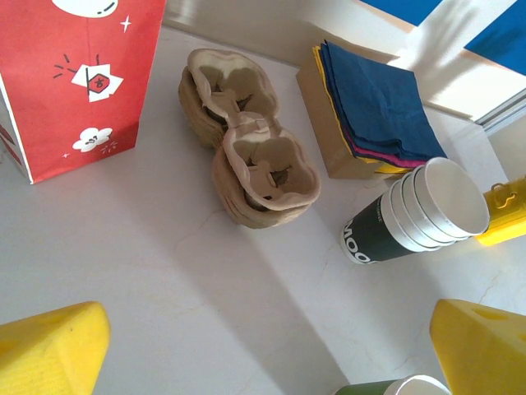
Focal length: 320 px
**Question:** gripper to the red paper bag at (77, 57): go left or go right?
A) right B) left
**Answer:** B)

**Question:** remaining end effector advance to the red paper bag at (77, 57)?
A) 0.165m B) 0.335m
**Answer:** A)

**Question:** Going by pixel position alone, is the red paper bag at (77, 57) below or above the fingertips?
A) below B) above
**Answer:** B)

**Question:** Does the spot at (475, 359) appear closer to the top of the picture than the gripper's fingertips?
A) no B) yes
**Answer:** A)

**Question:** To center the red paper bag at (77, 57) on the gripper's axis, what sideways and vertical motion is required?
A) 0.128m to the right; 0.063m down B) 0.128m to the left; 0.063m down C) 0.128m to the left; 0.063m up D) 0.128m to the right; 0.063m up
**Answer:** C)

